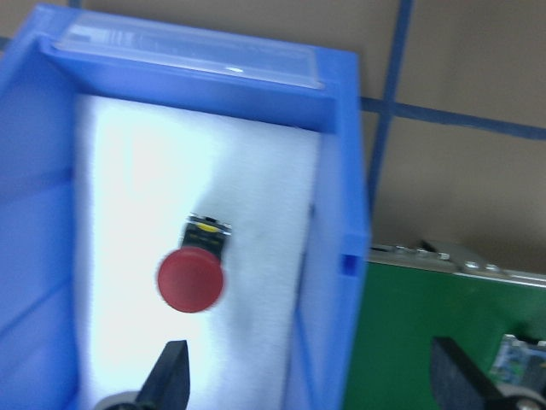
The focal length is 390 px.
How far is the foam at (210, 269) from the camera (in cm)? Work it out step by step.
Actual span: about 15.4 cm
Edge pixels: (76, 251), (297, 282)
Span in the image = sqrt((297 - 76)^2 + (282 - 251)^2) = 223 px
Depth = focal length * actual span / span in the image = 390 * 15.4 / 223 = 26.9 cm
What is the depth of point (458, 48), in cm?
28.8
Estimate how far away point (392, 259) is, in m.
0.26
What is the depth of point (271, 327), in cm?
28.9
